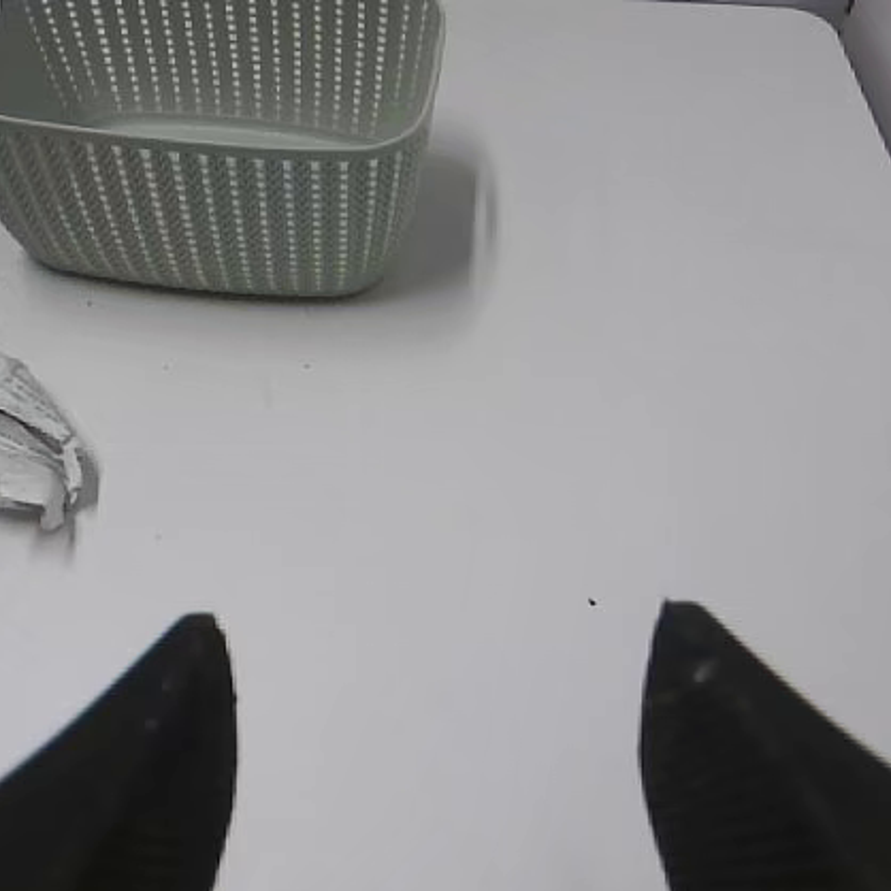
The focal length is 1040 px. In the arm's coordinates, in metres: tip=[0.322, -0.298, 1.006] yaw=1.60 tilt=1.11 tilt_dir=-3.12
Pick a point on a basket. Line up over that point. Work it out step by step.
Basket: at (199, 150)
Where the gripper would land: below the image
Gap right in the image ≈ -0.087 m
Gap up in the image ≈ 0.297 m
Image right, in the arm's axes = (cos(yaw), sin(yaw)) = (cos(1.60), sin(1.60)) = (-0.029, 1.000)
Image up, in the arm's axes = (-sin(yaw), cos(yaw)) = (-1.000, -0.029)
Move = gap right × image right + gap up × image up = -0.087 × (-0.029, 1.000) + 0.297 × (-1.000, -0.029) = (-0.294, -0.096) m
Goal = tip + move = (0.322, -0.298) + (-0.294, -0.096) = (0.028, -0.394) m
Distance to move = √((-0.294)² + (-0.096)²) = 0.309 m
Lined up before moving (within 0.02 m)? 0.309 ≥ 0.02, so no
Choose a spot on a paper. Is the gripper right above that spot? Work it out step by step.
Paper: at (15, 427)
Where the gripper would land: below the image
Gap right in the image ≈ -0.164 m
Gap up in the image ≈ 0.223 m
Image right, in the arm's axes = (cos(yaw), sin(yaw)) = (cos(1.60), sin(1.60)) = (-0.029, 1.000)
Image up, in the arm's axes = (-sin(yaw), cos(yaw)) = (-1.000, -0.029)
Move = gap right × image right + gap up × image up = -0.164 × (-0.029, 1.000) + 0.223 × (-1.000, -0.029) = (-0.218, -0.170) m
Goal = tip + move = (0.322, -0.298) + (-0.218, -0.170) = (0.104, -0.468) m
Distance to move = √((-0.218)² + (-0.170)²) = 0.276 m
Lined up (within 0.02 m)? 0.276 ≥ 0.02, so no
